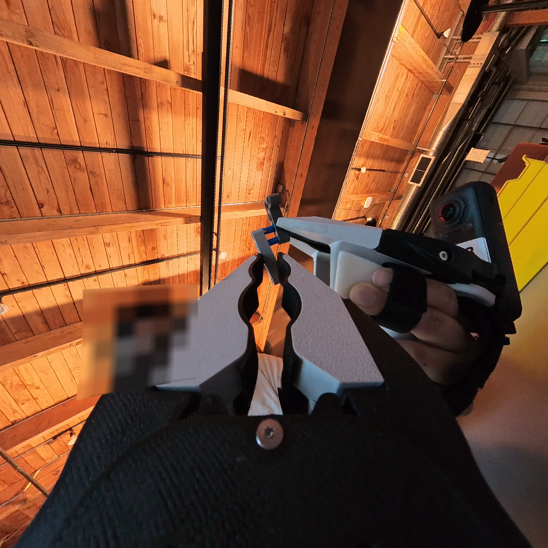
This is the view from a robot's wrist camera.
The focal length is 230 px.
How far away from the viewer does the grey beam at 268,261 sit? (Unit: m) Measured from the camera, the grey beam at 268,261 is 0.144 metres away.
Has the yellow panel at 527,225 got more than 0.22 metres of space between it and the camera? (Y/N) Y
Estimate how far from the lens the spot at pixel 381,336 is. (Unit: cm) From where the picture was taken, the spot at pixel 381,336 is about 7.8 centimetres away.
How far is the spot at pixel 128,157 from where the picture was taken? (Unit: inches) From where the picture was taken, the spot at pixel 128,157 is about 86.7 inches away.
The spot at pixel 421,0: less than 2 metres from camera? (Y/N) N
